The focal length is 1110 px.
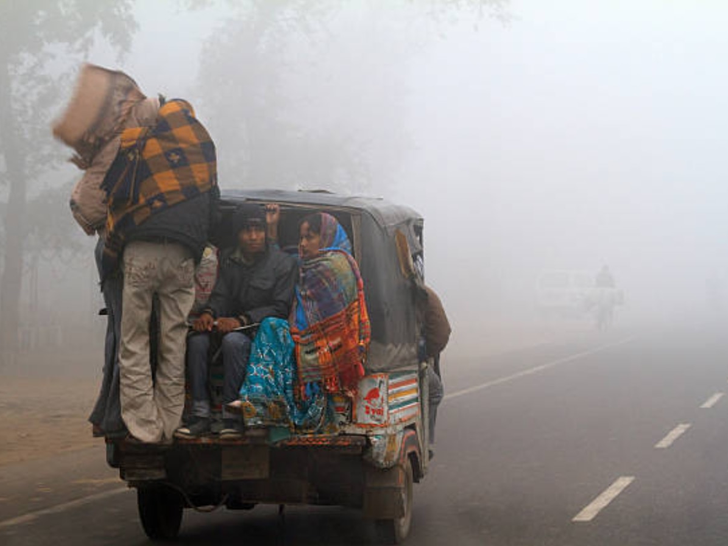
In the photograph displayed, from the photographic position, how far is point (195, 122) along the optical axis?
634cm

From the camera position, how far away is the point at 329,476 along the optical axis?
6.51 metres

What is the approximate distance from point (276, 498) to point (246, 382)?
30.3 inches

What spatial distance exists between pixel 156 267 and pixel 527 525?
10.5 ft

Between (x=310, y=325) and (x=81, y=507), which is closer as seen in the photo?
(x=310, y=325)

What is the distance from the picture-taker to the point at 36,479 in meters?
9.77

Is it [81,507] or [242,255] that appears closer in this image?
[242,255]

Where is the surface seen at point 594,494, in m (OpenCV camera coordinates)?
(1.82, 1.75, 8.74)

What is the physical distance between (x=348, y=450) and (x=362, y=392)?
0.34m

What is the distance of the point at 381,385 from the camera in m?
6.41

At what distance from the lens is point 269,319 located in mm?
6387

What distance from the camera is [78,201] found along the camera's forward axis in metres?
6.44

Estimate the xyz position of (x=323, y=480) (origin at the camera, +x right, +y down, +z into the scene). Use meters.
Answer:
(-0.24, 1.22, 6.51)

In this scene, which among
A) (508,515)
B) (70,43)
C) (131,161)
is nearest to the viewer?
(131,161)

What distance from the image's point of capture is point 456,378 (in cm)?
2009

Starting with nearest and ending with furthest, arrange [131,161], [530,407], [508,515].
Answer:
[131,161] → [508,515] → [530,407]

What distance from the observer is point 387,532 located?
22.5ft

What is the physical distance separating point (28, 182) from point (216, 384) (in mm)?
26373

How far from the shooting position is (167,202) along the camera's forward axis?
623 centimetres

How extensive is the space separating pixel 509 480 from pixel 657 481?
1230 mm

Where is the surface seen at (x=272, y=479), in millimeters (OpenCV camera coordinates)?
(-540, 1212, 6488)

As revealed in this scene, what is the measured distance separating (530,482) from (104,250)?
4.60 meters

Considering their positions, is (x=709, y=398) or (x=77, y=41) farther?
(x=77, y=41)
